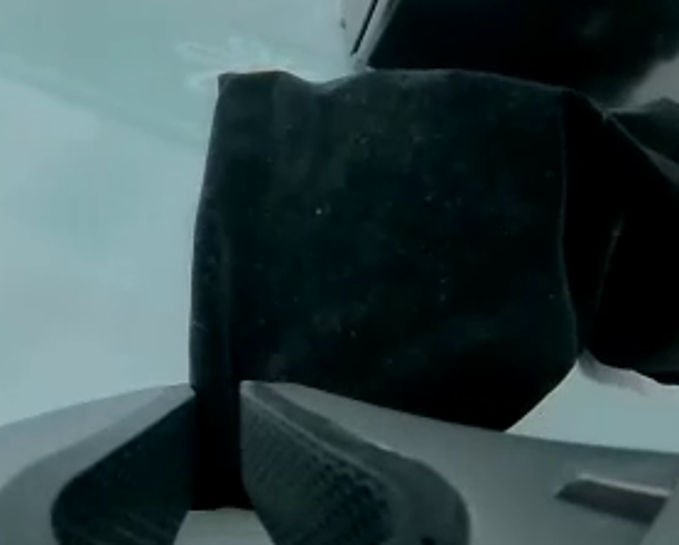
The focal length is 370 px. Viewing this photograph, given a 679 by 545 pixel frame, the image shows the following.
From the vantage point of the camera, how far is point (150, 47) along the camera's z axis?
8.92 inches

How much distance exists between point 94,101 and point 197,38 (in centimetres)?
15.4

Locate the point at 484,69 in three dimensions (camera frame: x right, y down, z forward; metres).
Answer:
(0.123, -0.153, 0.272)

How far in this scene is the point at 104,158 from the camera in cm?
14.6

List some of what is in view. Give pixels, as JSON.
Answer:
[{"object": "bag", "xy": [425, 256]}]

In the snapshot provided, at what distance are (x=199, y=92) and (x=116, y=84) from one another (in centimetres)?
5.7

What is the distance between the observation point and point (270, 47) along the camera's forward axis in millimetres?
310

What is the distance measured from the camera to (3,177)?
0.112 m

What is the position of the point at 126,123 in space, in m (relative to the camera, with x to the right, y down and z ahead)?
(-0.114, -0.080, 0.166)

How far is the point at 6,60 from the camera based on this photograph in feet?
0.489

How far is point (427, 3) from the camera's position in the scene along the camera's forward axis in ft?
0.772

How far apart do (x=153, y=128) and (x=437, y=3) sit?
224 millimetres

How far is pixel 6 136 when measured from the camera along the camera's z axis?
4.82 inches

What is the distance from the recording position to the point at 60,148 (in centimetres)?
13.6
